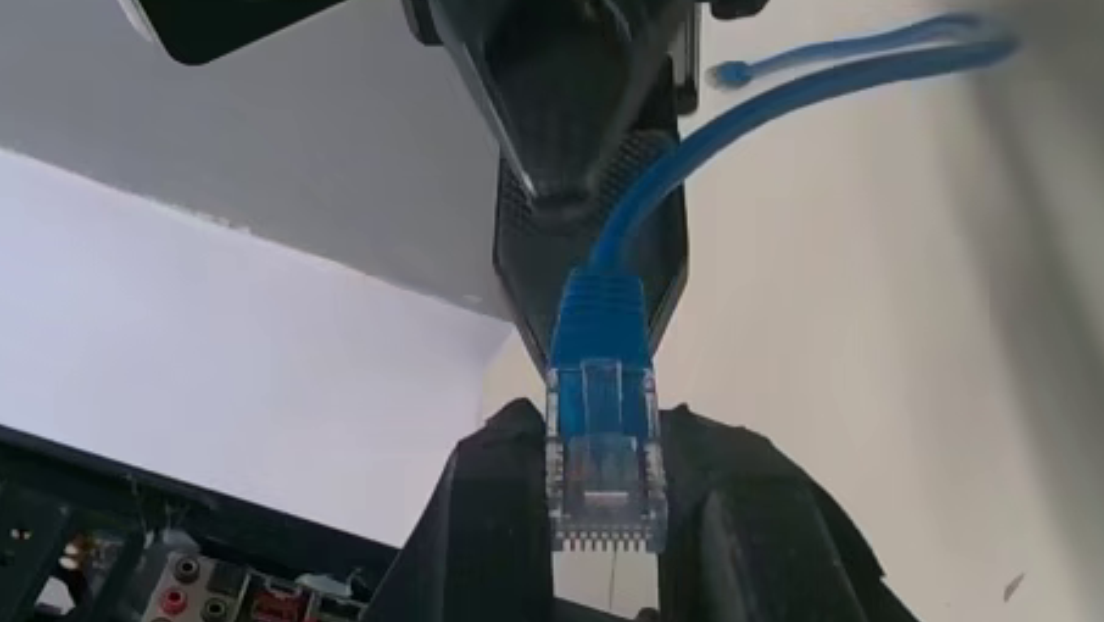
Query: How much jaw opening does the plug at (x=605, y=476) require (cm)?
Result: About 1.0 centimetres
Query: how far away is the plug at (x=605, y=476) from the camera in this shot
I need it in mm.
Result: About 84 millimetres
